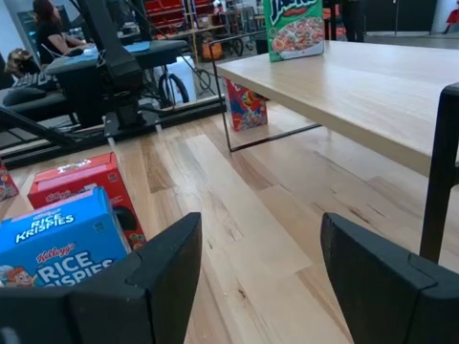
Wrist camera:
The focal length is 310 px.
Operator check: the blue box near (56,244) left or right of TCP?
=> left
Operator check: the green cereal box near (293,15) left or right of TCP?
=> right
gripper pushed 700 mm where it points... still short of the green cereal box near (293,15)?
=> no
Would the hand remain short of the blue box near (56,244) following a 200 mm forward move along its axis?
=> no
For the gripper to line up with the green cereal box near (293,15), what vertical move in the tool frame is needed?
=> up: 113 mm
